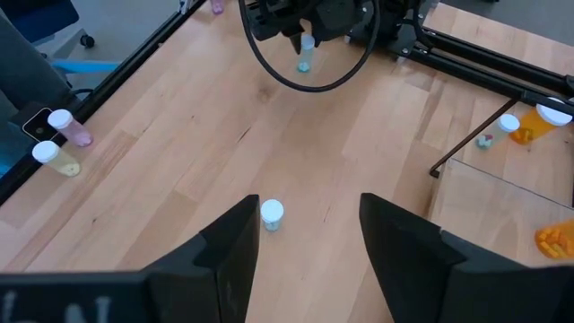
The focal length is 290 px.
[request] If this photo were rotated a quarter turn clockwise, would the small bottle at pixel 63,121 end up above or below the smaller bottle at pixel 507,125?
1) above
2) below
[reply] 1)
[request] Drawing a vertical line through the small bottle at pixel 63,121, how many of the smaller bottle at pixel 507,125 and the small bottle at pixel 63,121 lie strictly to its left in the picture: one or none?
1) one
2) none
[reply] 2)
